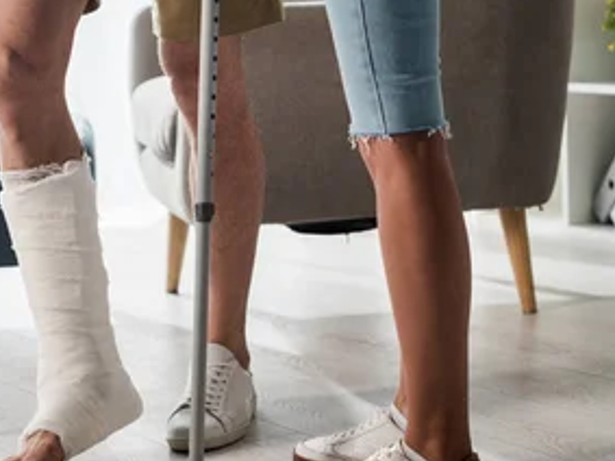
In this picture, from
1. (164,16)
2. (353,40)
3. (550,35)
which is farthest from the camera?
(550,35)

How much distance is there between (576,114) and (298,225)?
3.68 ft

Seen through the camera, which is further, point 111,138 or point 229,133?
point 111,138

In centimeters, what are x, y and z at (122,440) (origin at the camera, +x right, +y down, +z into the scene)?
(-24, 27, 224)

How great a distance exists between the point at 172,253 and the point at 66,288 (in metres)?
1.34

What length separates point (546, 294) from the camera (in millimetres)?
3224

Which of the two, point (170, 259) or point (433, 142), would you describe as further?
point (170, 259)

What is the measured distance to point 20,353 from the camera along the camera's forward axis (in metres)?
2.89

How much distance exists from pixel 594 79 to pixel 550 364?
1.51 metres

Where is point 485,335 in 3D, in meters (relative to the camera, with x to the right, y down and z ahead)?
(0.29, 0.17, 2.86)

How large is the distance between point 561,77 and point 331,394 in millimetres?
864

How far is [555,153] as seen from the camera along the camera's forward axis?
10.1 ft

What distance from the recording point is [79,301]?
6.67 ft

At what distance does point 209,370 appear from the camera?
2249 millimetres

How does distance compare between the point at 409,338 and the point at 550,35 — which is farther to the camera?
the point at 550,35

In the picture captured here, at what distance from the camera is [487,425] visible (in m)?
2.26

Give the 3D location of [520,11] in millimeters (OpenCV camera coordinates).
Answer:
(366, -375, 2984)

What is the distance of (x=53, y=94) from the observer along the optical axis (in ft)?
6.67

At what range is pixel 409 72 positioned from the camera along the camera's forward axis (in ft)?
5.80

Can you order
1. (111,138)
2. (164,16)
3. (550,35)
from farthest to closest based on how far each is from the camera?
(111,138)
(550,35)
(164,16)

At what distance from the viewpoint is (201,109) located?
1897 mm

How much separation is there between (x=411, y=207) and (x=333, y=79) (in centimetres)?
120

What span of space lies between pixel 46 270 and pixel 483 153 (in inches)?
45.3
